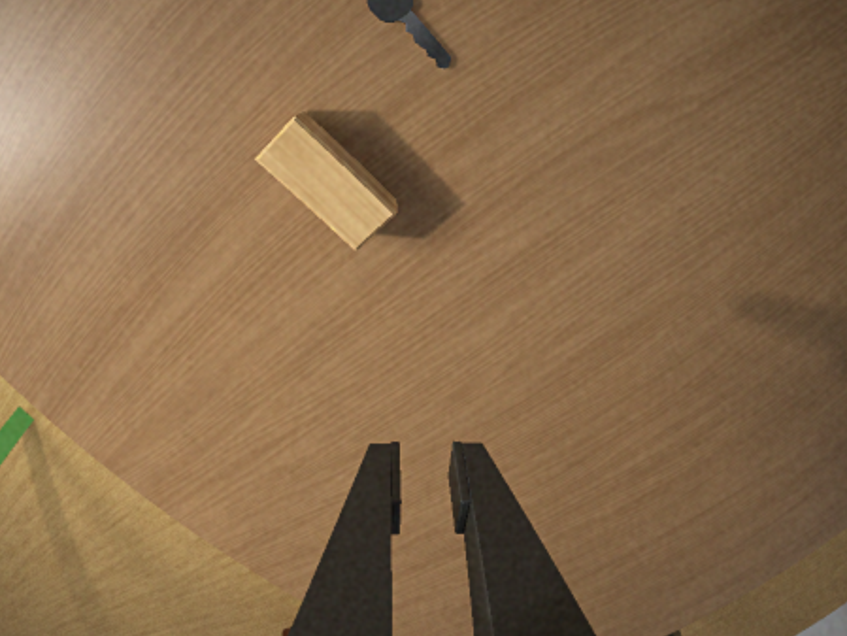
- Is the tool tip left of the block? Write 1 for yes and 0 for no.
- 0
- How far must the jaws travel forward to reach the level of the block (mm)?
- 119 millimeters from the fingertips.
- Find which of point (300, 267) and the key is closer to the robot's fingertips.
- Go with point (300, 267).
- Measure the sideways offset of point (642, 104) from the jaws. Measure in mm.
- Probably 114 millimeters right.
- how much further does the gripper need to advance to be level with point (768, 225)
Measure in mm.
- Looks like 144 millimeters.
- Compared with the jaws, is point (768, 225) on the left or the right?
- Confirmed: right.
